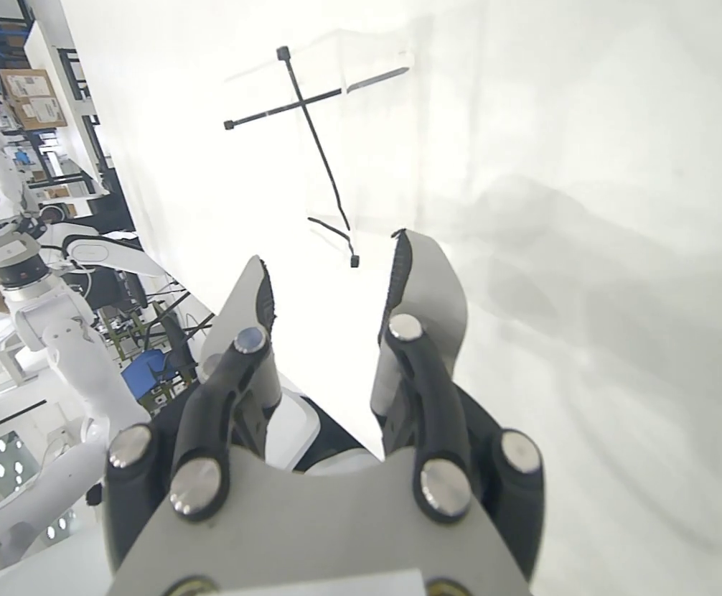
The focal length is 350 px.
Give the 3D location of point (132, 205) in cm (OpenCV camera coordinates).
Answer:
(-47.3, -19.6, 61.0)

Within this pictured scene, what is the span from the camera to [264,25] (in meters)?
0.177

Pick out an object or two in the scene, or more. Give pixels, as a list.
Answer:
- clear sheet [370,138]

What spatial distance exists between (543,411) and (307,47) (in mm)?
219

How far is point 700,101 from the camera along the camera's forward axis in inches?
3.41

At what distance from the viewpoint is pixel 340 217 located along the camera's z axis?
200 millimetres

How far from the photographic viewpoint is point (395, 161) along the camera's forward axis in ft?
0.513

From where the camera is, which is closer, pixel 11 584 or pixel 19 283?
pixel 11 584

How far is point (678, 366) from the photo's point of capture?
0.384 feet

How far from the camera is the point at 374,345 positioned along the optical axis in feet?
0.746

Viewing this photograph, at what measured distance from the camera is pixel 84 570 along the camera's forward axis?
409 mm

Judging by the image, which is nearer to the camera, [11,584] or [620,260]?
[620,260]

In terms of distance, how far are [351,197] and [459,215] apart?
0.222 ft

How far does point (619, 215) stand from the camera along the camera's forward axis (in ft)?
0.357

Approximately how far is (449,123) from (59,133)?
2.327 metres

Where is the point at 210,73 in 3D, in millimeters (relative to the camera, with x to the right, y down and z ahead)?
(-123, -186, 236)

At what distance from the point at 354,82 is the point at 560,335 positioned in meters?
0.149

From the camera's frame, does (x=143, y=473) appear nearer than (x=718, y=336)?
Yes
